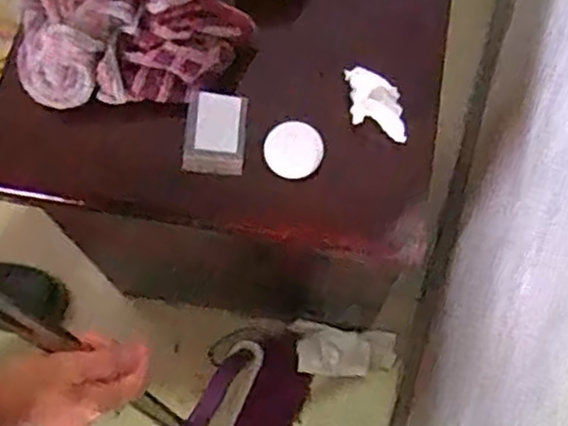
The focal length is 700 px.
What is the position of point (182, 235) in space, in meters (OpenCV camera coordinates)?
(-0.114, 0.026, 0.797)

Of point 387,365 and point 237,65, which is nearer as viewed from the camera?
point 237,65

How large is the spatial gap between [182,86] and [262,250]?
0.838 feet

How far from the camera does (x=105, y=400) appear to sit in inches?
20.40

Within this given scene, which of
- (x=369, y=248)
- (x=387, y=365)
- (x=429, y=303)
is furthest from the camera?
(x=387, y=365)

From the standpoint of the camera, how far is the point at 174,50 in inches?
22.63

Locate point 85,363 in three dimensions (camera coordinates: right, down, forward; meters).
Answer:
(-0.143, 0.109, 0.512)

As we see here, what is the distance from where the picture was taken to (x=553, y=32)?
0.646 m

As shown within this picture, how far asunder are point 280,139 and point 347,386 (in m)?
0.503

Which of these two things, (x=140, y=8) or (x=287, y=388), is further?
(x=287, y=388)

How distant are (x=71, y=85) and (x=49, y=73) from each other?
19mm

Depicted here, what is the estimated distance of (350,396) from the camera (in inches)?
38.16

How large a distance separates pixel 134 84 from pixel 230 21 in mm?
98

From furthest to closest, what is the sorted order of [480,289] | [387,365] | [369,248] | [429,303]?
[387,365] → [429,303] → [480,289] → [369,248]

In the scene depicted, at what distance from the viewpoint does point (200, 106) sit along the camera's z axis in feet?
1.959

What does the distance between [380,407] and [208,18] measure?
1.967 feet

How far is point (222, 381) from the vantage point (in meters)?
0.906

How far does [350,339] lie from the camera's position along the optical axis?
0.986m

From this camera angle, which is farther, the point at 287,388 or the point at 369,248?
the point at 287,388

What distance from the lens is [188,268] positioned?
82.8 cm

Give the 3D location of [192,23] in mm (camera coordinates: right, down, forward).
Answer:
(-77, -159, 590)

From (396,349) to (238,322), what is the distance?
22.8cm

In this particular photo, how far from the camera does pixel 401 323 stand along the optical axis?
38.90 inches
